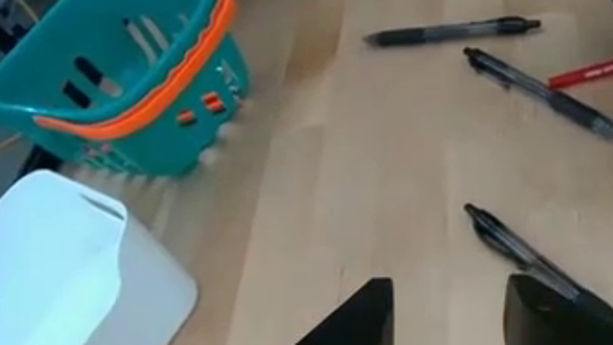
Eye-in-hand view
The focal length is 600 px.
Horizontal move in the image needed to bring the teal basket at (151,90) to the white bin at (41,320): left.
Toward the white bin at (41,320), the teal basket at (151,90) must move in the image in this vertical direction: down.
